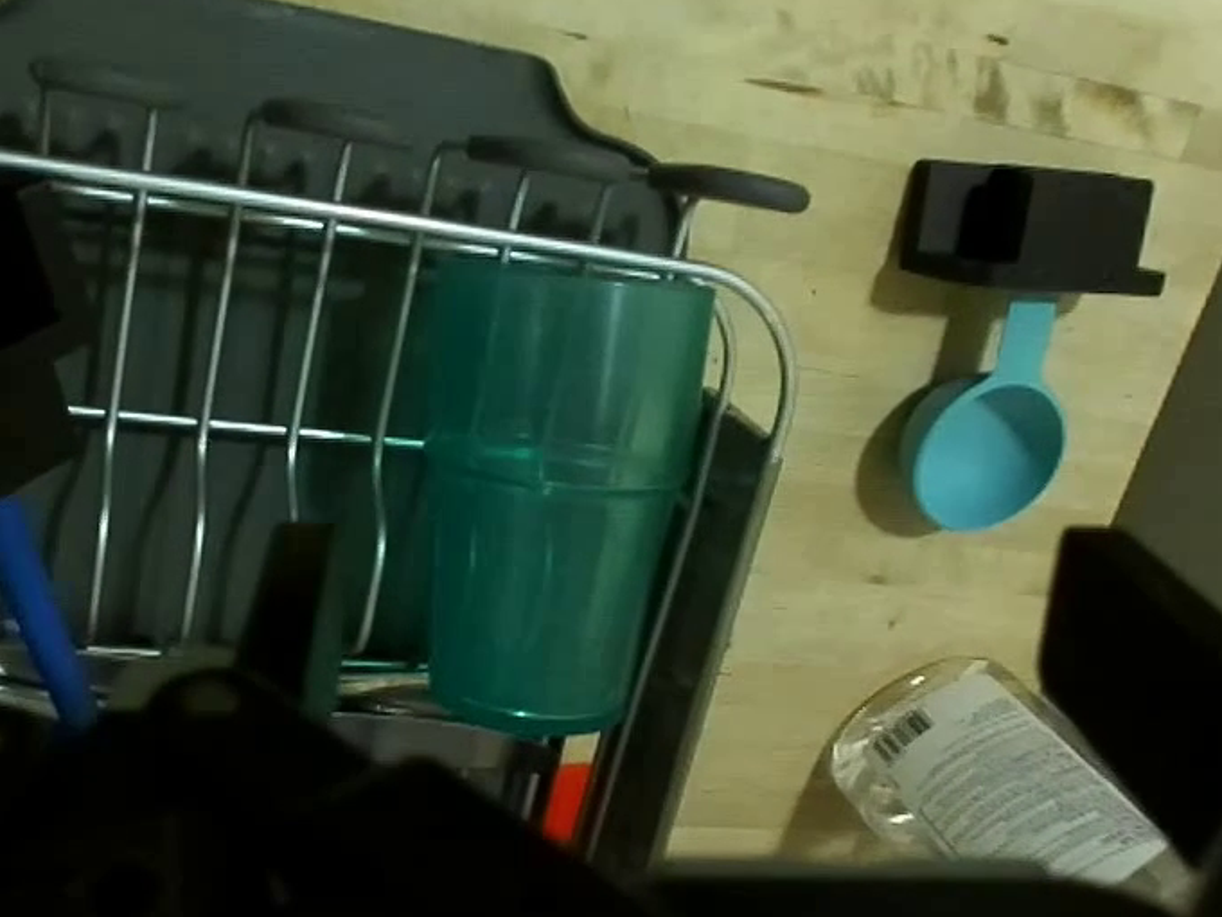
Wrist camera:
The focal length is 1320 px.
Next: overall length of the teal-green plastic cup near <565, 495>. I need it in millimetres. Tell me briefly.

It measures roughly 145mm.

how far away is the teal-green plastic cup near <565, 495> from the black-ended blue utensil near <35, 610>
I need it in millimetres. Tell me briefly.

Around 161mm.

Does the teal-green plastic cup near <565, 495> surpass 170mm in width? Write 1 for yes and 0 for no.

0

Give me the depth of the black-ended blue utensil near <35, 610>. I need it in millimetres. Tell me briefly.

It's about 393mm away.

